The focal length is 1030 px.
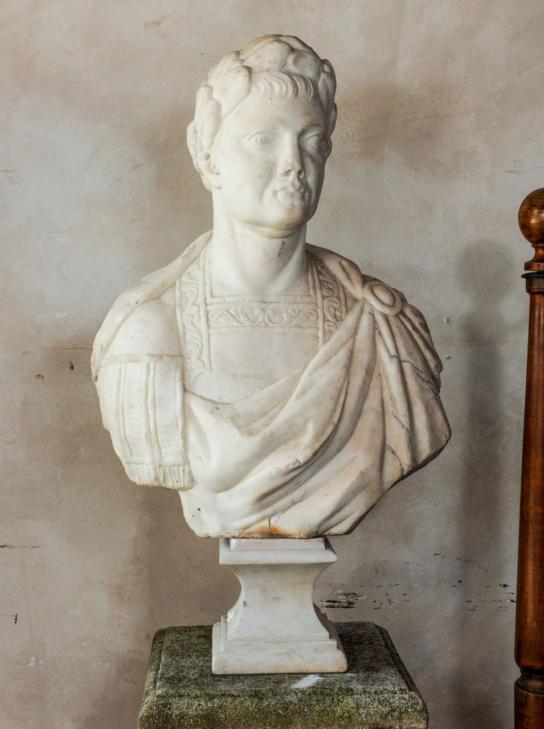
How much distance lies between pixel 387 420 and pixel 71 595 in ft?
4.74

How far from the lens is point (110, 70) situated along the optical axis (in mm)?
3334

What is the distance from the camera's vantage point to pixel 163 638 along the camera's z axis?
2885mm

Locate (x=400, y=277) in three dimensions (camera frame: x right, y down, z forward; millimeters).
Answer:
(437, -298, 3496)

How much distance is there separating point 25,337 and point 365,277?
1229mm

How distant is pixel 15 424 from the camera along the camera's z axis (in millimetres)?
3369

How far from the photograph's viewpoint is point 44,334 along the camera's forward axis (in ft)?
11.0

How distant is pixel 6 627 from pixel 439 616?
58.0 inches

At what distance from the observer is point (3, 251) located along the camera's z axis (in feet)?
10.9

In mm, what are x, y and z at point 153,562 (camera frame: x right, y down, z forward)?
(-400, 668, 3461)

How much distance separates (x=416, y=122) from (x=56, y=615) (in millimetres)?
2049

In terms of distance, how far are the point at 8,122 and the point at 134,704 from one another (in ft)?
6.48

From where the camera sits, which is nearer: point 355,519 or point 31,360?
point 355,519

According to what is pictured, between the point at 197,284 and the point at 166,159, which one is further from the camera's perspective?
the point at 166,159

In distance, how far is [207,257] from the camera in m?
2.61

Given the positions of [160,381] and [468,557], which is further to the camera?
[468,557]

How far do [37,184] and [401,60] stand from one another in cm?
127

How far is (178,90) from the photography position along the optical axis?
11.0 feet

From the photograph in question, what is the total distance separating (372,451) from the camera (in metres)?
2.50

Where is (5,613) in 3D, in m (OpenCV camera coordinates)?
(-0.89, 0.83, 3.41)

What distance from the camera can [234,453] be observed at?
240cm
